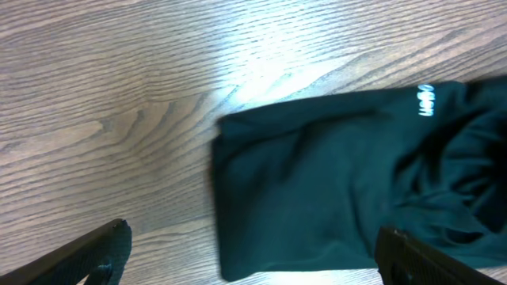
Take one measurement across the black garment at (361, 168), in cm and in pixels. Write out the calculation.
Real size ≈ 17.8 cm
Edges: (357, 93), (367, 267)
Apparent size = sqrt((367 - 357)^2 + (267 - 93)^2) = 174 px
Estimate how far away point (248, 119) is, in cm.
24.6
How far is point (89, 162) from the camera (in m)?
0.24
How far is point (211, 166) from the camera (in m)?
0.26
